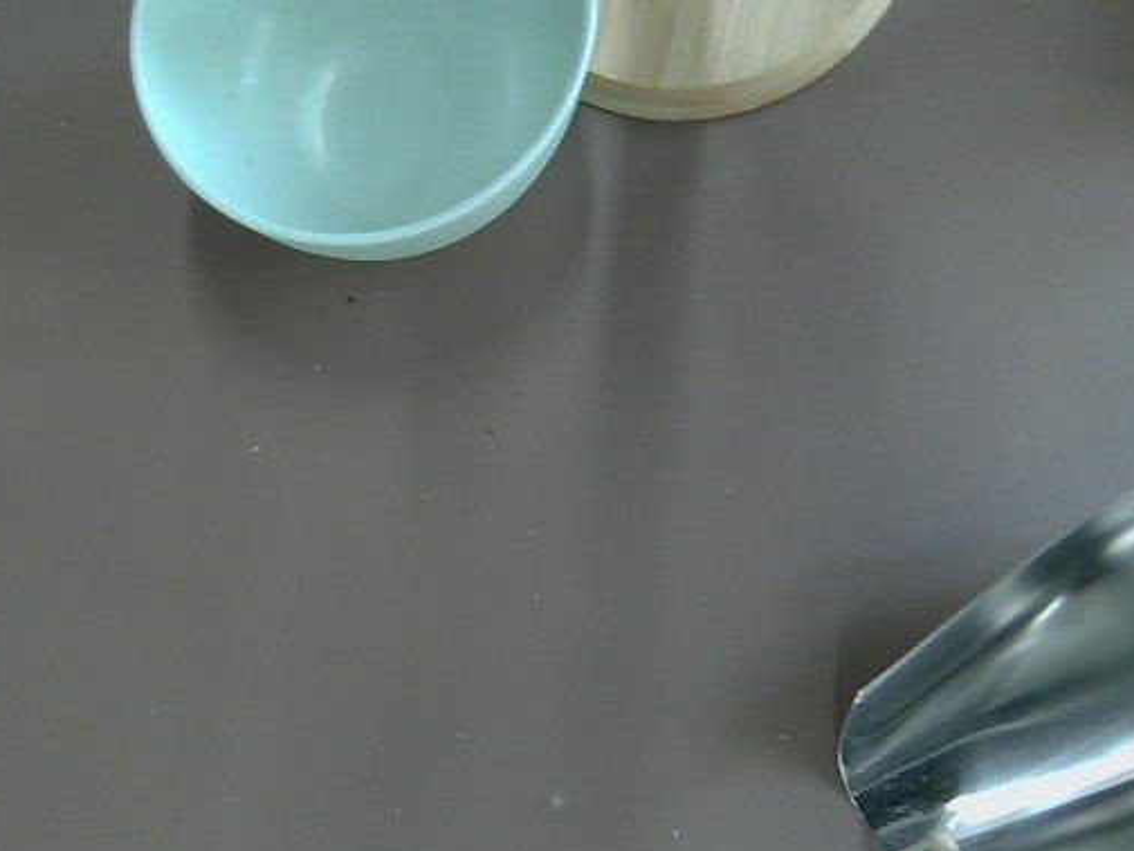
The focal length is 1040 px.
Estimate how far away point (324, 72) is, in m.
0.356
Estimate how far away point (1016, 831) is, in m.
0.297
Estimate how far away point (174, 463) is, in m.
0.349
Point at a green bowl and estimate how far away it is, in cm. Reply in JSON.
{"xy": [364, 111], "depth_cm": 35.3}
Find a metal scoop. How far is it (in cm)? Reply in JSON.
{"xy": [1085, 719], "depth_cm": 28.8}
